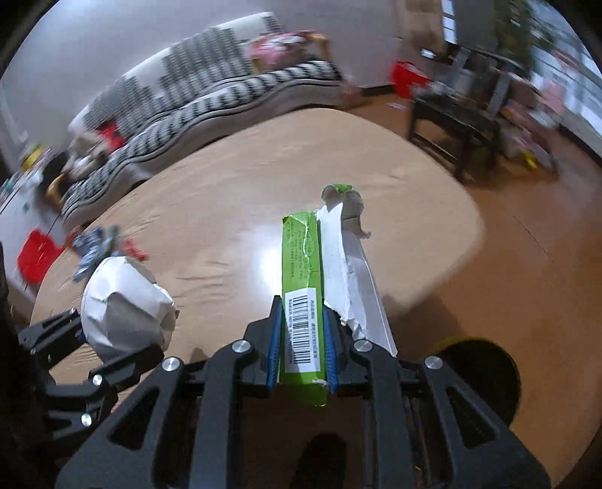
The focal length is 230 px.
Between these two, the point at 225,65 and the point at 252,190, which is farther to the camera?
the point at 225,65

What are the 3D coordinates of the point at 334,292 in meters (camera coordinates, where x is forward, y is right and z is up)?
(0.110, 0.016, -0.022)

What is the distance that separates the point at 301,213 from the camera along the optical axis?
147 millimetres

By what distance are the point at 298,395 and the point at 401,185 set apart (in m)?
0.264

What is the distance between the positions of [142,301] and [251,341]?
0.287ft

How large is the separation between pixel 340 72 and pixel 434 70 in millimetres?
1638

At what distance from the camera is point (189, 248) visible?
0.932 feet

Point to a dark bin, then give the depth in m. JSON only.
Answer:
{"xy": [478, 372], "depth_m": 0.312}

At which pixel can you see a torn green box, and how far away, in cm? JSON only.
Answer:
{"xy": [303, 285], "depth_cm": 11.7}

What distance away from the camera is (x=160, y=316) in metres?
0.126

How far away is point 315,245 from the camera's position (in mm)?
130

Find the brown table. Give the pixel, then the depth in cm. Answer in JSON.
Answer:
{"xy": [225, 196], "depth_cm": 33.8}

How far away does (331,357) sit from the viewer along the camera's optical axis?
0.079m

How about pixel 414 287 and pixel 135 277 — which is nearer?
pixel 135 277

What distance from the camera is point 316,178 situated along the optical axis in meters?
0.311

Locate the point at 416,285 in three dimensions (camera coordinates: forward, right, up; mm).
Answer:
(186, 102, -35)

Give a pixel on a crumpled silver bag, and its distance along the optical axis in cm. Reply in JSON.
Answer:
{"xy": [124, 301], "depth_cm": 10.8}

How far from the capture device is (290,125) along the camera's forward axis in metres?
0.459

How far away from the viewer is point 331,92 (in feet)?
2.922

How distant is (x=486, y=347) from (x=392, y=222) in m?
0.305

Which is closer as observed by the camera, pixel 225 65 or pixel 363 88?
pixel 225 65
